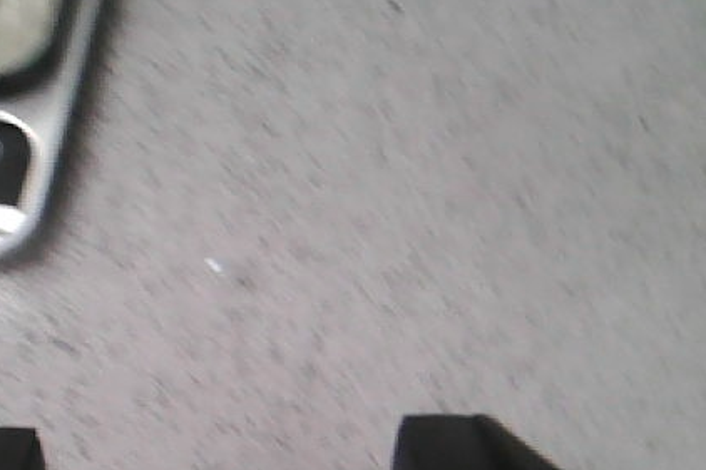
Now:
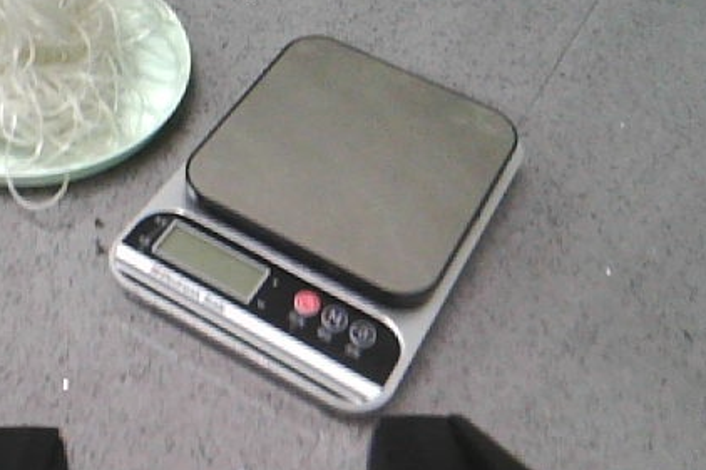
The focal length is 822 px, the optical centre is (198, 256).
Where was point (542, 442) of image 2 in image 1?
[254, 197]
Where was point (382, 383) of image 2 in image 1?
[18, 202]
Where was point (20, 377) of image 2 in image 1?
out of view
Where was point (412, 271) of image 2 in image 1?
[16, 38]
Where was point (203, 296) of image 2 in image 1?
out of view
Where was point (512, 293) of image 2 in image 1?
[178, 28]
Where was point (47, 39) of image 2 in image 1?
out of view
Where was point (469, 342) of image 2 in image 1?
[138, 108]
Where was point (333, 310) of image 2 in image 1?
out of view
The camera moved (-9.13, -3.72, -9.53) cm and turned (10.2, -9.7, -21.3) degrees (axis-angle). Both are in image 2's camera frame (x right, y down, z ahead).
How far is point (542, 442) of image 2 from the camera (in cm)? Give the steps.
In image 1: (254, 197)
Lens distortion: small
Without the rotation = (254, 197) rotated by (-10.2, 9.7, 21.3) degrees = (386, 393)
Shift in x = 386 - 542 = -156 px
Pixels from centre = 386 - 198 = 188 px
Depth = (focal length * move right - pixels from centre * move ahead) / shift = (822 * (-9.13) - 188 * (-9.53)) / (-156) = (-7504.86 - (-1791.64)) / (-156) = -5713.22 / (-156) = 36.6 cm
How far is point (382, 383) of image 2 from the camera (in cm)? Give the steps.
In image 1: (18, 202)
Lens distortion: small
Without the rotation = (18, 202) rotated by (-10.2, 9.7, 21.3) degrees = (162, 310)
Shift in x = 162 - 382 = -220 px
Pixels from centre = 162 - 198 = -36 px
Depth = (focal length * move right - pixels from centre * move ahead) / shift = (822 * (-9.13) - (-36) * (-9.53)) / (-220) = (-7504.86 - 343.08) / (-220) = -7847.94 / (-220) = 35.7 cm
